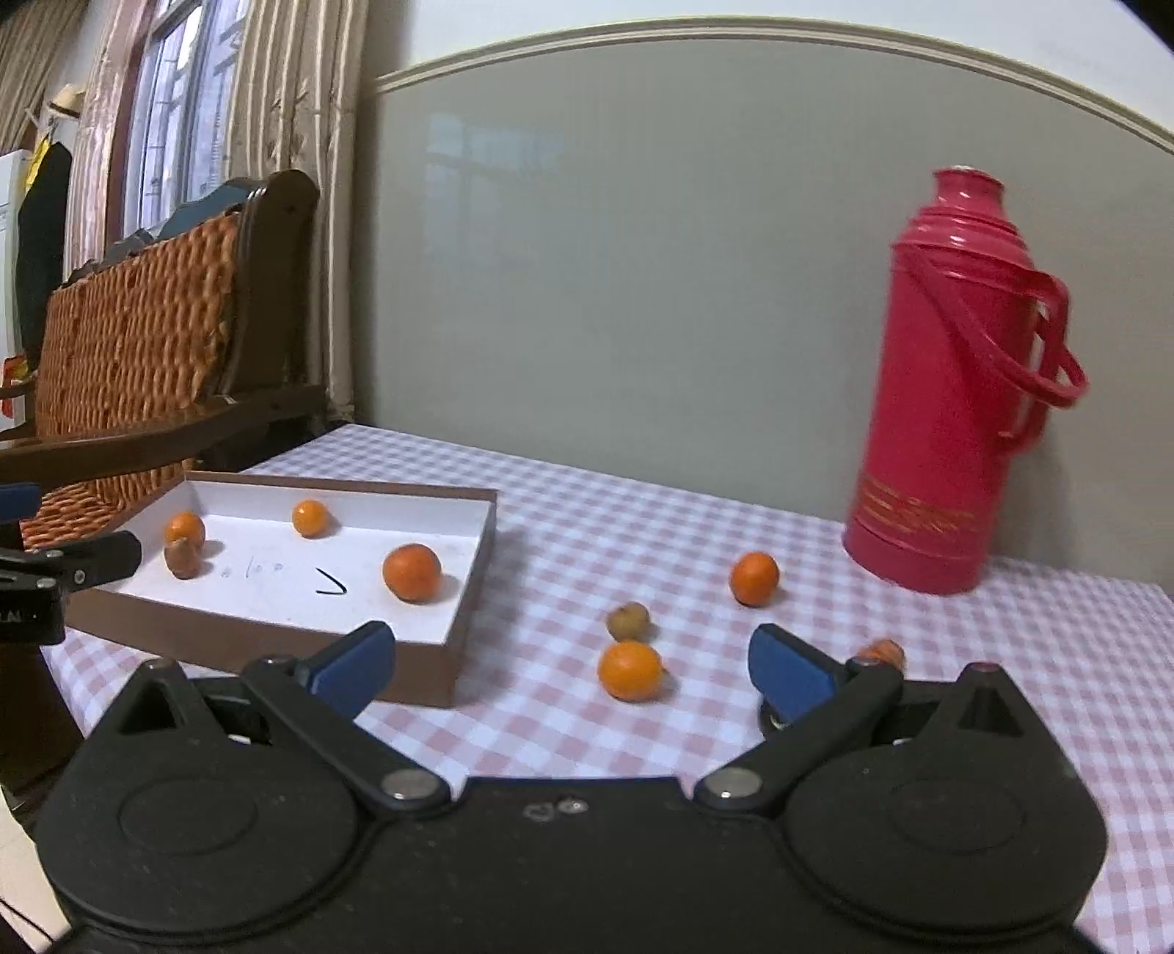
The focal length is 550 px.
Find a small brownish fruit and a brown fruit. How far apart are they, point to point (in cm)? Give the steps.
Small brownish fruit: at (628, 621), depth ≈ 33.2 cm
Brown fruit: at (182, 558), depth ≈ 34.1 cm
Gap across the image ≈ 33.9 cm
Depth gap = 34.1 - 33.2 = 0.9 cm
Distance = sqrt(gap across the image^2 + depth gap^2) = sqrt(33.9^2 + 0.9^2) = 33.9 cm
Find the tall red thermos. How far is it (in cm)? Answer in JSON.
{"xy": [947, 412], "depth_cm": 35.2}
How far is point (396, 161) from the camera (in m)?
0.648
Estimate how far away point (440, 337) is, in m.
0.708
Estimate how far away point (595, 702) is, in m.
0.287
